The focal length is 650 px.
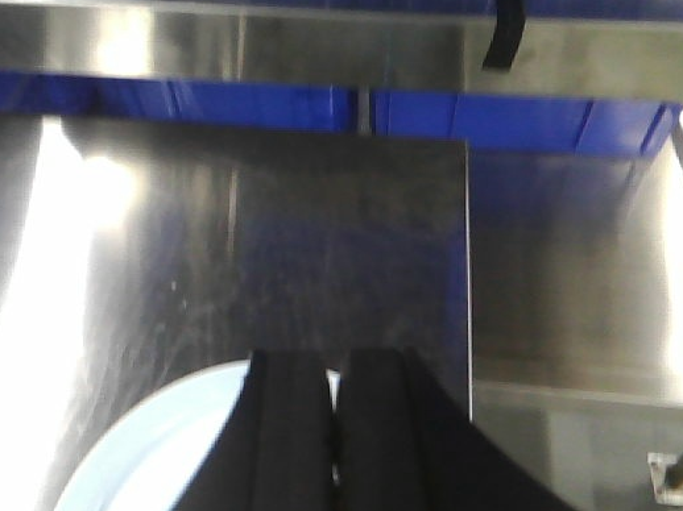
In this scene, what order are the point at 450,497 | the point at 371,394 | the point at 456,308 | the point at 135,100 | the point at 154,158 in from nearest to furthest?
1. the point at 450,497
2. the point at 371,394
3. the point at 456,308
4. the point at 154,158
5. the point at 135,100

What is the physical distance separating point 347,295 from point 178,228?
123 millimetres

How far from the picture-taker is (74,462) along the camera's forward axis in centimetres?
33.6

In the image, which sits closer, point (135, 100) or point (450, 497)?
point (450, 497)

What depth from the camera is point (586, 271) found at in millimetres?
922

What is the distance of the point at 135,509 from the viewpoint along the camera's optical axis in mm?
320

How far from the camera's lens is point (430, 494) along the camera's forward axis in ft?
0.264

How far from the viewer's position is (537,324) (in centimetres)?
86.6

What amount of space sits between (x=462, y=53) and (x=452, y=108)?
1.727ft

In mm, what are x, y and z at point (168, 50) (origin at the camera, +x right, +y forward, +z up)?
(-116, 432, 137)

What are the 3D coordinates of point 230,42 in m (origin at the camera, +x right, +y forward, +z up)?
(-0.073, 0.422, 0.139)

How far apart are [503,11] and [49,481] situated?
0.360 metres

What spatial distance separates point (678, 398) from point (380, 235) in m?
0.545

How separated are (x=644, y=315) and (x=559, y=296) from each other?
0.343 ft

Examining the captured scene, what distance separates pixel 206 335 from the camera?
15.03 inches

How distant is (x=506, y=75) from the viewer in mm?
425

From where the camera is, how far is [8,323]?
15.22 inches

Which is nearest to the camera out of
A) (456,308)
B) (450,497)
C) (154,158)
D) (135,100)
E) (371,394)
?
(450,497)

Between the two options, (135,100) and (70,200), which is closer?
(70,200)

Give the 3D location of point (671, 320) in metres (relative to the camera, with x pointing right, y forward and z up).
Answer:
(0.423, 0.866, -0.083)

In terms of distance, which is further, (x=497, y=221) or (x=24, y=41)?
(x=497, y=221)

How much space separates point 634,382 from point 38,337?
682 mm

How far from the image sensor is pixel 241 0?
0.414 metres
